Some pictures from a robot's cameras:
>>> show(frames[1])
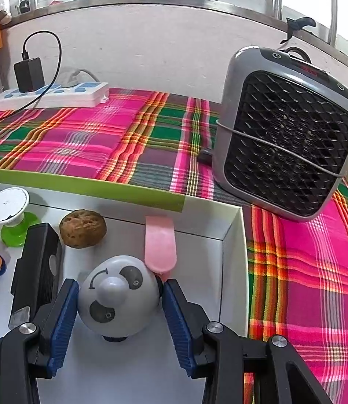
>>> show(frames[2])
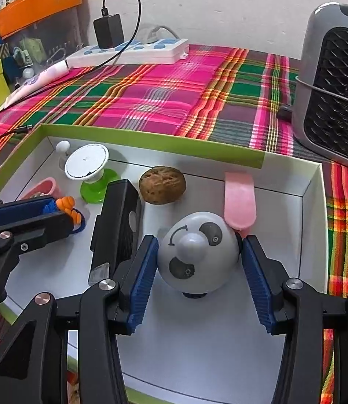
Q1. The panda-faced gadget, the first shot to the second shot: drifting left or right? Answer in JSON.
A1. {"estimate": "right"}

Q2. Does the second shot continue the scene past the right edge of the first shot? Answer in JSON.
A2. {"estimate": "no"}

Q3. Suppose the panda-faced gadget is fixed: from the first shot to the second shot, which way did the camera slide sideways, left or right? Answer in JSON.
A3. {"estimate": "left"}

